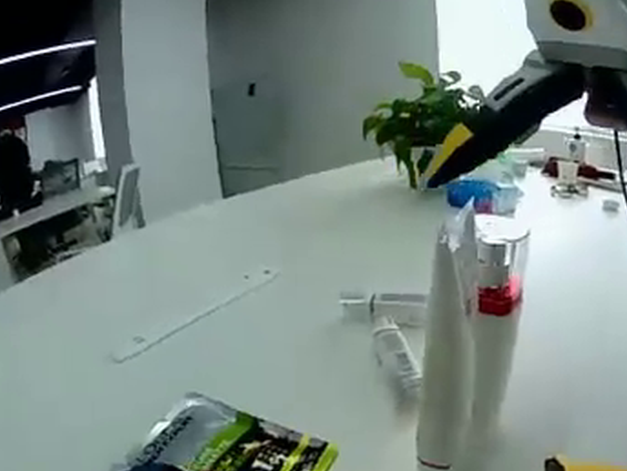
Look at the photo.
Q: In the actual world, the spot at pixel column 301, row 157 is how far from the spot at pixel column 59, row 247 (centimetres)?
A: 217.9
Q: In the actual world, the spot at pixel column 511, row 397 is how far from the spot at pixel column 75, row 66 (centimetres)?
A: 632.2
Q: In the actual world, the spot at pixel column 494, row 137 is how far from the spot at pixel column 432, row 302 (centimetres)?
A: 14.0
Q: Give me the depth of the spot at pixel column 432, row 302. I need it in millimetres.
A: 159
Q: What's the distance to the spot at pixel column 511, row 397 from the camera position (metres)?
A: 0.280
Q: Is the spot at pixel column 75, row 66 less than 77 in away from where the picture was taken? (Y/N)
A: N
